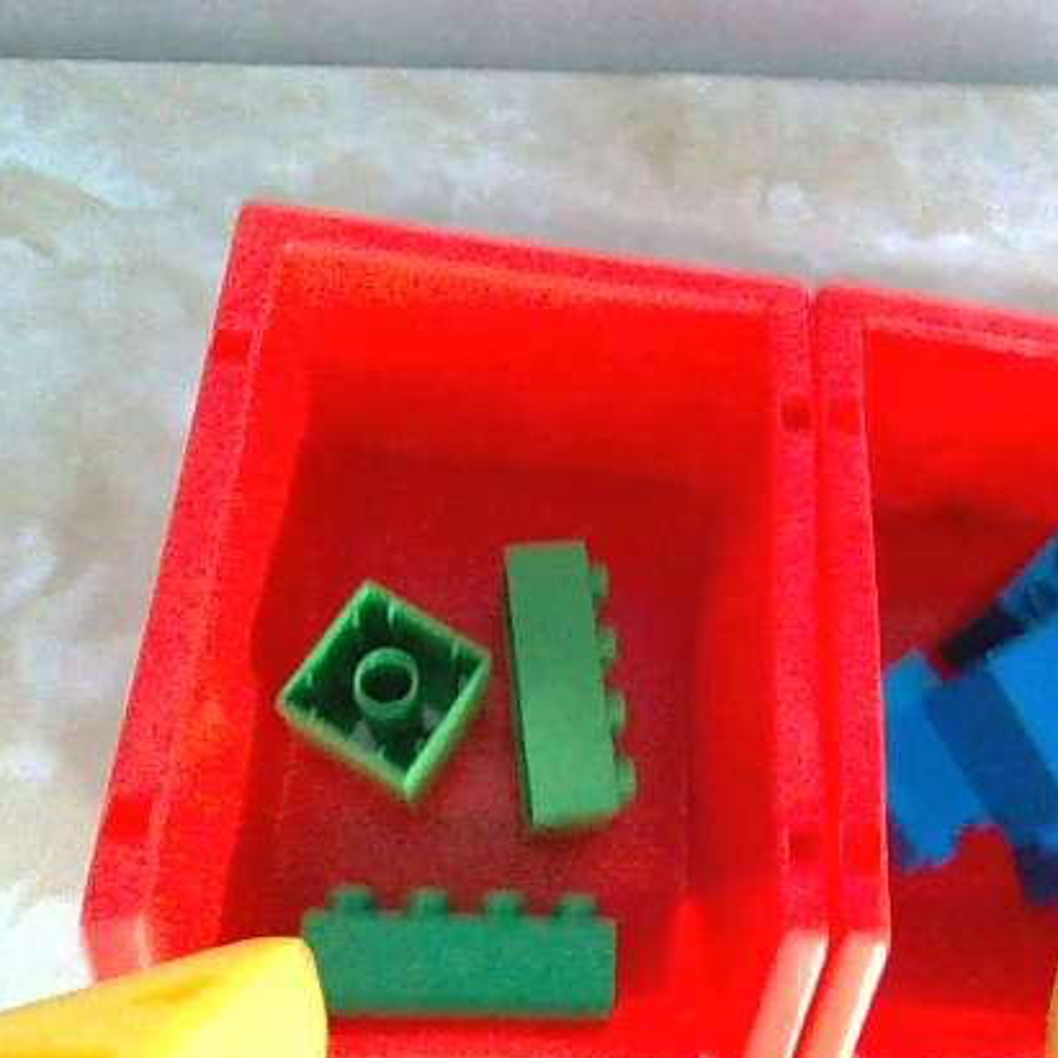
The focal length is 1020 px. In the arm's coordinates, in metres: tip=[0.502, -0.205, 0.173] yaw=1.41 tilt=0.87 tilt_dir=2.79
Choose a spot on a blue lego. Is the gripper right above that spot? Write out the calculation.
Blue lego: pixel (933, 799)
Going straight down, the gripper lands at: (552, 1022)
Error right in the picture ≈ 0.084 m
Error up in the picture ≈ 0.049 m
Picture right, in the arm's axes = (cos(yaw), sin(yaw)) = (cos(1.41), sin(1.41)) = (0.160, 0.987)
Picture up, in the arm's axes = (-sin(yaw), cos(yaw)) = (-0.987, 0.160)
Move = error right × picture right + error up × picture up = 0.084 × (0.160, 0.987) + 0.049 × (-0.987, 0.160) = (-0.035, 0.091) m
New position = tip + move = (0.502, -0.205) + (-0.035, 0.091) = (0.467, -0.114) m
Length of the move = √((-0.035)² + 0.091²) = 0.097 m
Lined up (within 0.02 m)? 0.097 ≥ 0.02, so no
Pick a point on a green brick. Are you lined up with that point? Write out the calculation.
Green brick: pixel (577, 783)
Going straight down, the gripper lands at: (552, 1022)
Error right in the picture ≈ 0.002 m
Error up in the picture ≈ 0.049 m
Picture right, in the arm's axes = (cos(yaw), sin(yaw)) = (cos(1.41), sin(1.41)) = (0.160, 0.987)
Picture up, in the arm's axes = (-sin(yaw), cos(yaw)) = (-0.987, 0.160)
Move = error right × picture right + error up × picture up = 0.002 × (0.160, 0.987) + 0.049 × (-0.987, 0.160) = (-0.048, 0.010) m
New position = tip + move = (0.502, -0.205) + (-0.048, 0.010) = (0.454, -0.195) m
Length of the move = √((-0.048)² + 0.010²) = 0.049 m
Lined up (within 0.02 m)? 0.049 ≥ 0.02, so no
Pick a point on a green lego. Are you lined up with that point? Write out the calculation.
Green lego: pixel (389, 688)
Going straight down, the gripper lands at: (552, 1022)
Error right in the picture ≈ -0.039 m
Error up in the picture ≈ 0.068 m
Picture right, in the arm's axes = (cos(yaw), sin(yaw)) = (cos(1.41), sin(1.41)) = (0.160, 0.987)
Picture up, in the arm's axes = (-sin(yaw), cos(yaw)) = (-0.987, 0.160)
Move = error right × picture right + error up × picture up = -0.039 × (0.160, 0.987) + 0.068 × (-0.987, 0.160) = (-0.073, -0.028) m
New position = tip + move = (0.502, -0.205) + (-0.073, -0.028) = (0.429, -0.233) m
Length of the move = √((-0.073)² + (-0.028)²) = 0.078 m
Lined up (within 0.02 m)? 0.078 ≥ 0.02, so no
